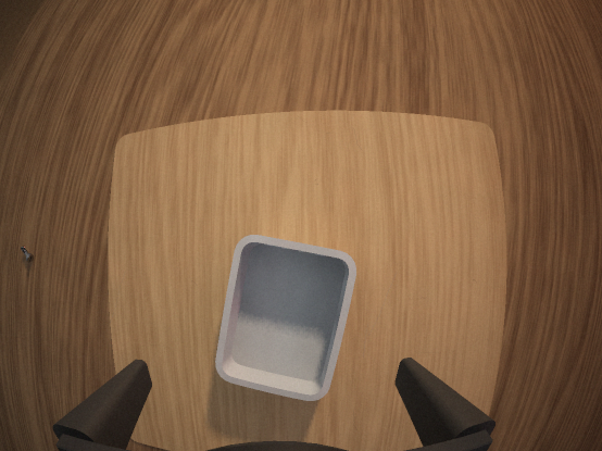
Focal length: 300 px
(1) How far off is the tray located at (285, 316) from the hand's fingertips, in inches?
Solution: 3.5 inches.
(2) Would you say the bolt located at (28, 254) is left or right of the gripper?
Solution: Left.
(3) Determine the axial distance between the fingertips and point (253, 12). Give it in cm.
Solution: 17.6 centimetres.
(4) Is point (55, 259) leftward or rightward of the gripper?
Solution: Left.
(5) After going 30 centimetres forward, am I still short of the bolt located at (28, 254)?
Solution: No.
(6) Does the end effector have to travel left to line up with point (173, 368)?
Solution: Yes.
